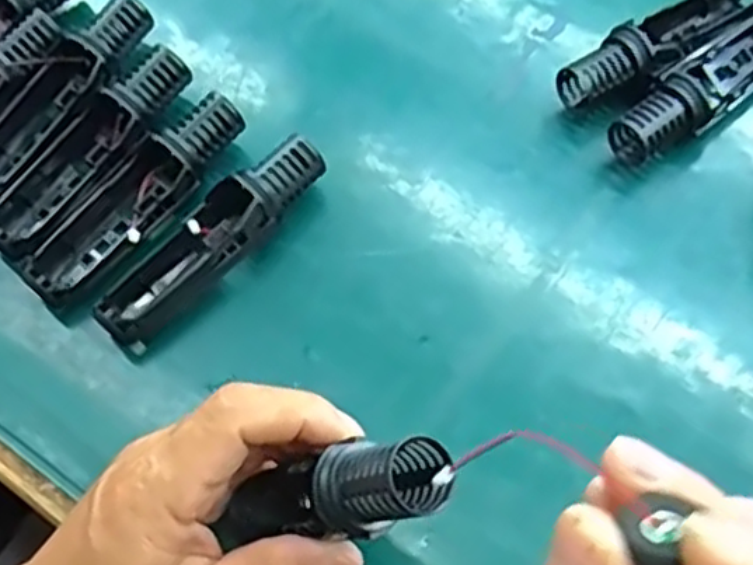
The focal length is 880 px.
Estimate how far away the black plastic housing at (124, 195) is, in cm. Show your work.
Edges: (234, 105), (42, 299)
True size ≈ 12.5 cm
Size in the image = √((234 - 42)² + (299 - 105)²) = 273 px
Distance from the camera = focal length × true size / size in the image = 880 × 12.5 / 273 = 40.3 cm
